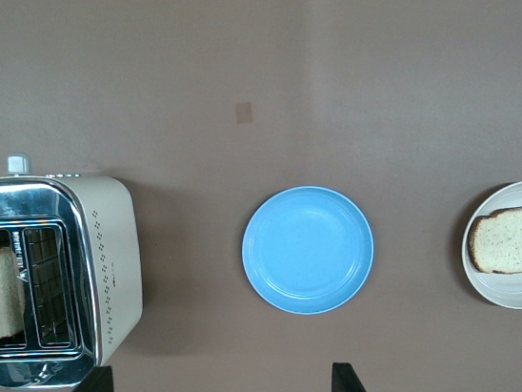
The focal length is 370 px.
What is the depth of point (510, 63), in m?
0.529
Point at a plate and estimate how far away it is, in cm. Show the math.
Location: (308, 237)
Edges: (242, 249), (372, 249)
Size in pixels = 372 − 242 = 130 px
Real size ≈ 19.8 cm
Distance = focal length × real size / size in pixels = 370 × 19.8 / 130 = 56.4 cm
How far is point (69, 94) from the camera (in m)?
0.551
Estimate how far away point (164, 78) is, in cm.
54.4
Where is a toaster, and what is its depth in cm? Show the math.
Location: (67, 224)
Edges: (36, 176), (64, 386)
Size in pixels = √((64 − 36)² + (386 − 176)²) = 212 px
Real size ≈ 24.6 cm
Distance = focal length × real size / size in pixels = 370 × 24.6 / 212 = 42.9 cm
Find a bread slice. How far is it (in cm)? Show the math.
Location: (509, 240)
Edges: (507, 208), (513, 273)
Size in pixels = √((513 − 507)² + (273 − 208)²) = 65 px
Real size ≈ 10.1 cm
Distance = focal length × real size / size in pixels = 370 × 10.1 / 65 = 57.5 cm
